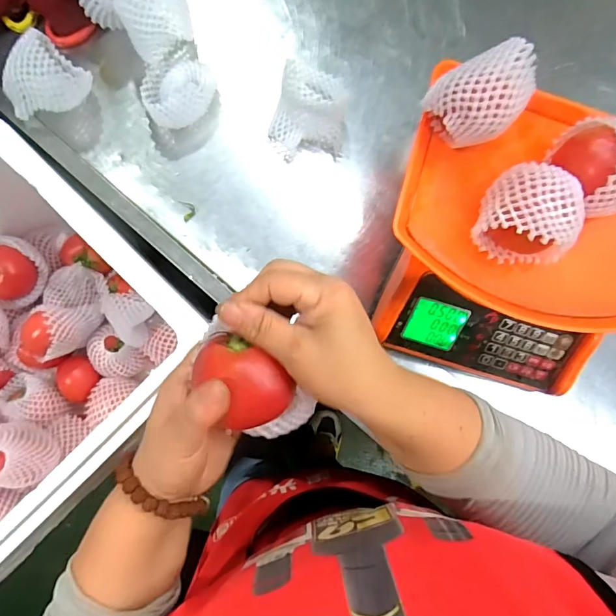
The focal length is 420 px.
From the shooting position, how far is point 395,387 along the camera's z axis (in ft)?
0.858

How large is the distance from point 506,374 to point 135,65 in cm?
57.1

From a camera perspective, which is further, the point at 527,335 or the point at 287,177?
the point at 287,177

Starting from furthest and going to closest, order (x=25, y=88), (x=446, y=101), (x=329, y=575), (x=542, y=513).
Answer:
(x=25, y=88) → (x=446, y=101) → (x=542, y=513) → (x=329, y=575)

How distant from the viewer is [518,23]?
0.564 meters

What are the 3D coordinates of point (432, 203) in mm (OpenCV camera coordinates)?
(120, -100, 404)

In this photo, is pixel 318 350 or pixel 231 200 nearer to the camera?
pixel 318 350

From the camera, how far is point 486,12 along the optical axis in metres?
0.549

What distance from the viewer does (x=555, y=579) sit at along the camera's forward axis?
20.8 centimetres

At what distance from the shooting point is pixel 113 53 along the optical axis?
20.06 inches

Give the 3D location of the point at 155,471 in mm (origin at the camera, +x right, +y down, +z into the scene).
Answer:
(-100, 107, 277)

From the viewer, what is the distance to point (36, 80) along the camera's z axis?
1.460ft

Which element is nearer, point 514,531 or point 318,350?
point 318,350

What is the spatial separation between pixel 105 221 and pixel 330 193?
0.853ft

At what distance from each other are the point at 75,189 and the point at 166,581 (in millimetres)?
397

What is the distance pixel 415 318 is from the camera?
0.456m

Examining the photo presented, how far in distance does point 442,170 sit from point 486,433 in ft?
0.826

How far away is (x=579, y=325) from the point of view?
40.1 cm

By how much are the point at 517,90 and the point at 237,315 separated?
0.294 metres

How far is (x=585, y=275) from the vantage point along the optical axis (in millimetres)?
395

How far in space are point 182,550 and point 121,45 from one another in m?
0.550

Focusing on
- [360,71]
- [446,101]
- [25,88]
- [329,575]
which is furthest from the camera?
[360,71]

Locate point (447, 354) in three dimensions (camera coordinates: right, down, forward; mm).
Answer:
(157, 52, 475)
